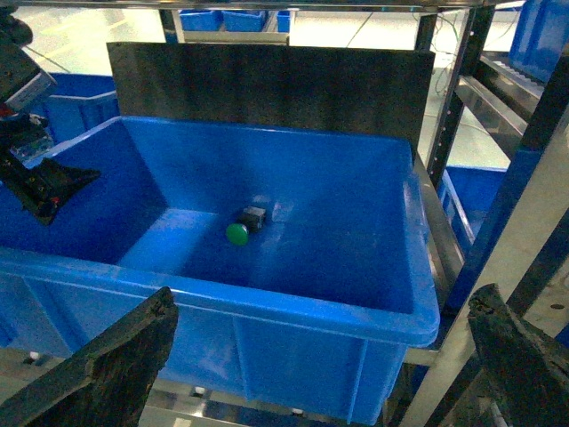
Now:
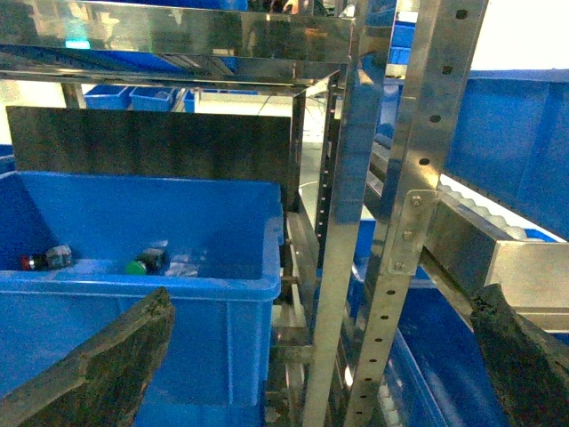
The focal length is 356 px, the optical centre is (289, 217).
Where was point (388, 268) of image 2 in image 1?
[566, 279]
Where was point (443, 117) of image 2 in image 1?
out of view
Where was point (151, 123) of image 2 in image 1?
[258, 60]
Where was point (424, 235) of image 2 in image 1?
out of view
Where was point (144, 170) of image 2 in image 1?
[248, 115]
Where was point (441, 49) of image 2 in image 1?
out of view
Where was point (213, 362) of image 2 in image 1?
[334, 385]
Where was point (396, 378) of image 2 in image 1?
hidden
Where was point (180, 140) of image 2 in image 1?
[290, 81]
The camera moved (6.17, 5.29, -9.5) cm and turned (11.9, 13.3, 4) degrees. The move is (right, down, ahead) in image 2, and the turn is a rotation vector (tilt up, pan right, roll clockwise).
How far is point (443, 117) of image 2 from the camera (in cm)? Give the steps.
Same point in image 1: out of view, so can't triangulate
Depth by eye ≈ 37.5 cm
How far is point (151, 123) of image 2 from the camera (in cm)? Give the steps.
Same point in image 1: (258, 60)
Lens distortion: small
Corrected for the turn = (258, 60) rotated by (-11.9, -13.3, -4) degrees = (168, 142)
Shift in y = 142 - 123 = 19 px
Pixels from centre = 142 - 217 = -75 px
Depth = (focal length · move down - pixels from centre · move ahead) / shift = (356 · 5.29 - (-75) · (-9.5)) / 19 = (1883.24 - 712.5) / 19 = 1170.74 / 19 = 61.6 cm
